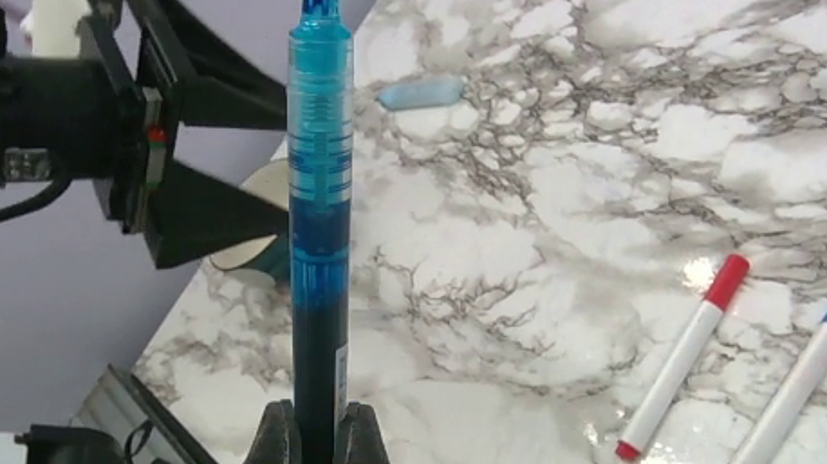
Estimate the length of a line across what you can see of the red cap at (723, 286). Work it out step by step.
Physical size ≈ 3.0 cm
Opposite edges: (713, 304), (742, 256)
Size in the image = √((742 − 713)² + (304 − 256)²) = 56 px
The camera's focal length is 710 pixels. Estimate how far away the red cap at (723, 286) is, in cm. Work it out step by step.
Distance from the camera = focal length × physical size ÷ size in the image = 710 × 3.0 ÷ 56 = 38.0 cm
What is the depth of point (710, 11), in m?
0.474
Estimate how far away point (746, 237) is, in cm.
38.2
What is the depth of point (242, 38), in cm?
75.5
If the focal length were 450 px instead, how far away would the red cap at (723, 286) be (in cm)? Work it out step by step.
Distance from the camera = focal length × physical size ÷ size in the image = 450 × 3.0 ÷ 56 = 24.1 cm
